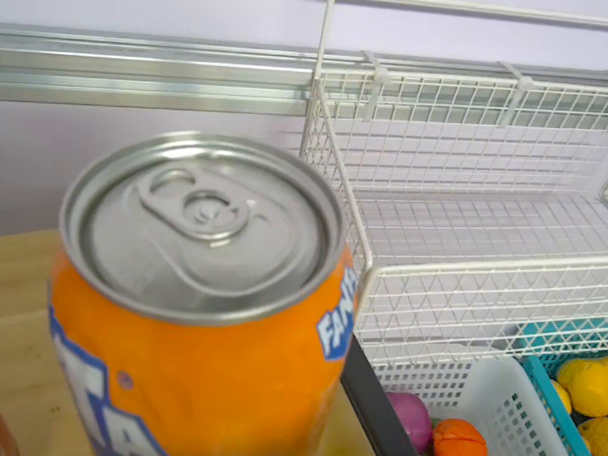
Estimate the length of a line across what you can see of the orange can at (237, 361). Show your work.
True span ≈ 5.4 cm
Opposite edges: (52, 339), (341, 374)
Apparent span = √((341 - 52)² + (374 - 339)²) = 291 px
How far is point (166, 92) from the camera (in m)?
0.297
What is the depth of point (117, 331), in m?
0.081
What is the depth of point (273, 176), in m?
0.105
